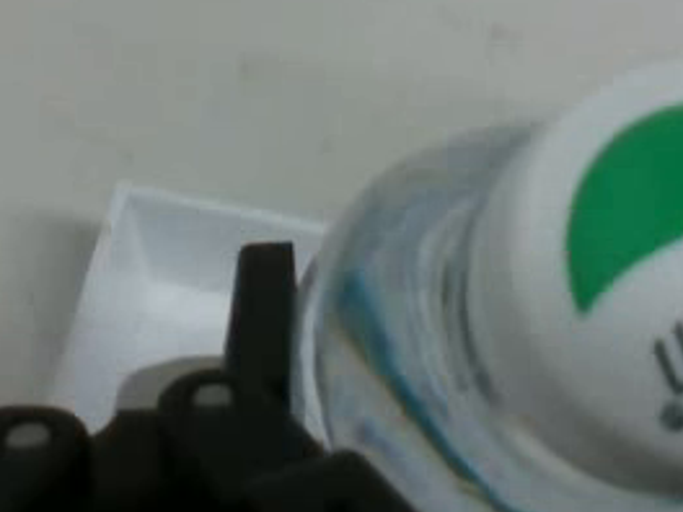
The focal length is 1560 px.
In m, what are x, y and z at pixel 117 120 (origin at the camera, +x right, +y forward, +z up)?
(-0.074, 0.515, 0.045)

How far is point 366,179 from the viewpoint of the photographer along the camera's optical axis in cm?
50.9

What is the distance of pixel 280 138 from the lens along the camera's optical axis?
1.684 feet

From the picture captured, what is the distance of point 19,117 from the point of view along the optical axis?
1.692 ft

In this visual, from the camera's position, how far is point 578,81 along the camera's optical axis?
1.707ft

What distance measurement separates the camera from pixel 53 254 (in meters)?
0.500

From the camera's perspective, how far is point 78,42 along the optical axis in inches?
20.66

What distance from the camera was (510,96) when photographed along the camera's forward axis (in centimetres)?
51.8

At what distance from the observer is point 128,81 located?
52.0 cm

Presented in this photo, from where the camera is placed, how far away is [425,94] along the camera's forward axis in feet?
1.701

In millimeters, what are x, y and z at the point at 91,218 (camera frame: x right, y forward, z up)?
(-81, 504, 12)
